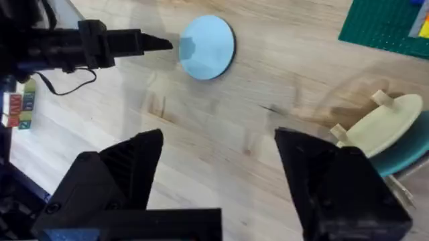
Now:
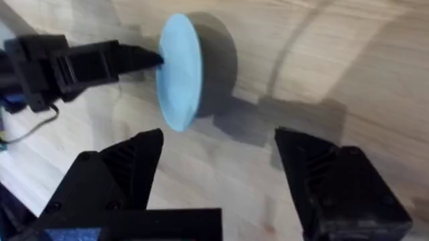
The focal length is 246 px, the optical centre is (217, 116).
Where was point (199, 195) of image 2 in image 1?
[201, 138]
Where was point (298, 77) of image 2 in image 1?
[267, 54]
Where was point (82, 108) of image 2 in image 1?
[117, 83]
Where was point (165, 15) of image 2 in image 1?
[193, 20]
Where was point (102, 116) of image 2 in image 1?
[134, 88]
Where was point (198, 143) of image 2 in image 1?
[205, 100]
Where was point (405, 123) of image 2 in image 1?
[318, 75]
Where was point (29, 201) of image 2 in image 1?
[40, 177]
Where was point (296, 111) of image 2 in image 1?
[266, 73]
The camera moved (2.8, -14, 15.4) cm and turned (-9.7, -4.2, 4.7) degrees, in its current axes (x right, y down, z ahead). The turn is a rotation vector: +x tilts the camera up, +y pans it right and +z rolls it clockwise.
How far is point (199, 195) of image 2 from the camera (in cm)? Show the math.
Match in image 1: (201, 138)
Lens distortion: small
Corrected for the turn = (201, 138) rotated by (9.7, 4.2, -4.7) degrees = (219, 97)
Shift in y = 97 - 195 = -98 px
Pixels from centre = 97 - 116 = -19 px
Depth = (focal length × move down - pixels from centre × move ahead) / shift = (246 × (-14) - (-19) × 15.4) / (-98) = (-3444 - (-292.6)) / (-98) = -3151.4 / (-98) = 32.2 cm
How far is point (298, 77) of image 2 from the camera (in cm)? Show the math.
Match in image 1: (267, 54)
Lens distortion: small
Corrected for the turn = (267, 54) rotated by (9.7, 4.2, -4.7) degrees = (282, 1)
Shift in y = 1 - 77 = -76 px
Pixels from centre = 1 - 116 = -115 px
Depth = (focal length × move down - pixels from centre × move ahead) / shift = (246 × (-14) - (-115) × 15.4) / (-76) = (-3444 - (-1771)) / (-76) = -1673 / (-76) = 22.0 cm
